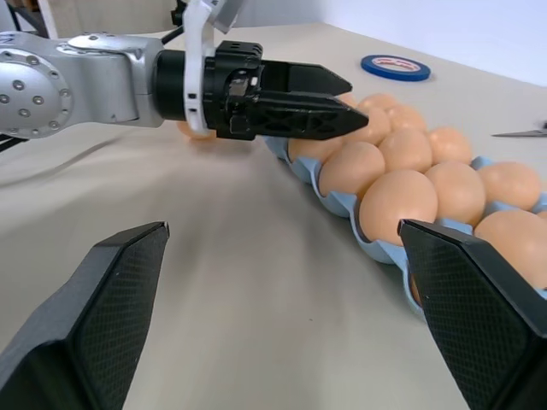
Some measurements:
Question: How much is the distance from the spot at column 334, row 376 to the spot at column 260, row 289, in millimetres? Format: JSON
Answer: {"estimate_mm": 61}

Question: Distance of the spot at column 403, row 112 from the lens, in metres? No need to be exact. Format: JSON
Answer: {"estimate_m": 0.30}

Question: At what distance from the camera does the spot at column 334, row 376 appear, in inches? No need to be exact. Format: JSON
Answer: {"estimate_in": 6}

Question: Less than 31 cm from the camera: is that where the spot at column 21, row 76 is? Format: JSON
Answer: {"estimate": true}

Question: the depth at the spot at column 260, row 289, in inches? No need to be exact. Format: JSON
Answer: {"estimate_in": 8}

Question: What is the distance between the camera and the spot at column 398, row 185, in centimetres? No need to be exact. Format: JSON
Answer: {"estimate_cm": 20}

